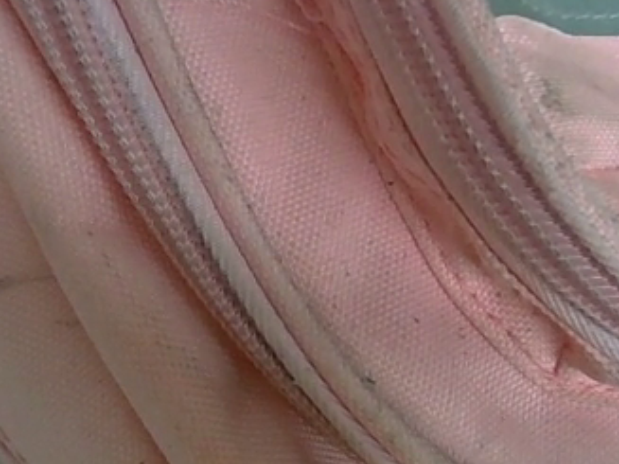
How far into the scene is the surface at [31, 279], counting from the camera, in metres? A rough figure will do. roughly 0.11 metres
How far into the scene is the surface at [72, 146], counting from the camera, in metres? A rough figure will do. roughly 0.09 metres
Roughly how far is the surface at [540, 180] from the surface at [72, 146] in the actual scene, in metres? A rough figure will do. roughly 0.05 metres
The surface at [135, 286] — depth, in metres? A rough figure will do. roughly 0.09 metres
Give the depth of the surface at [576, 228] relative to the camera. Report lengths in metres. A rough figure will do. roughly 0.09 metres
